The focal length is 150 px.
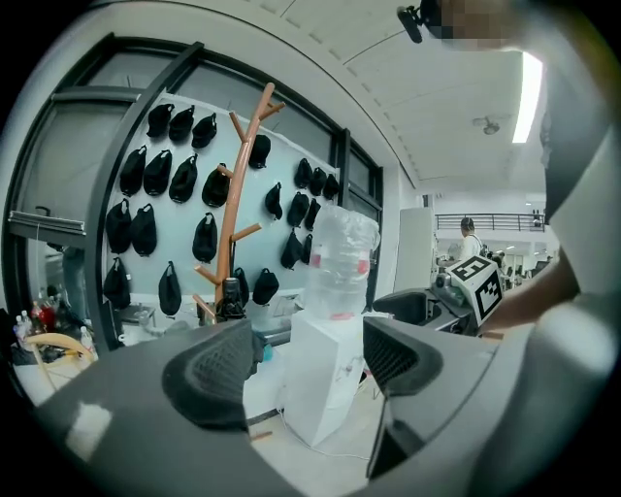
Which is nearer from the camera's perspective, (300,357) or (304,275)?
(300,357)

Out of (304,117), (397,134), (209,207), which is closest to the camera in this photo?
(209,207)

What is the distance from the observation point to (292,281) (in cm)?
114.7

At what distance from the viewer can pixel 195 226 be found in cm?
69.8

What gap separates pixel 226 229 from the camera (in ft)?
1.095

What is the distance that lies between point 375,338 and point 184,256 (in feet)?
3.108

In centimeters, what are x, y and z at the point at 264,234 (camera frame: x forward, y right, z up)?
(98.2, -32.1, 9.1)

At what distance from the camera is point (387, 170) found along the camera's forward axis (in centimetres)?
202.7

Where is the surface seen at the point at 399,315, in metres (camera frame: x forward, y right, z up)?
(0.230, 0.161, -0.125)

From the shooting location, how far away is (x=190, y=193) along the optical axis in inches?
25.53

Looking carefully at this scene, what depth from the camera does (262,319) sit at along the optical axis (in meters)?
1.032

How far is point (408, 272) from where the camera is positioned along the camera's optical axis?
5.476 feet

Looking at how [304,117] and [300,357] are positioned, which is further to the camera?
[304,117]

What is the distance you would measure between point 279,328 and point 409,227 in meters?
1.941

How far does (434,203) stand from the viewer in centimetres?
567.1

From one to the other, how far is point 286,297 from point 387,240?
5.185ft

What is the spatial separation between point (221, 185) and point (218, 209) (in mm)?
141
